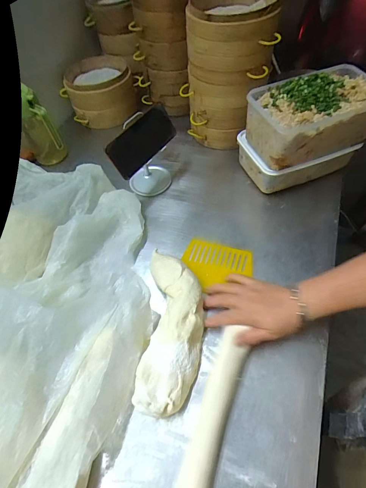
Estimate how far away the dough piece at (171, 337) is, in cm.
44.4
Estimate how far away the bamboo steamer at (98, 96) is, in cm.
79.7
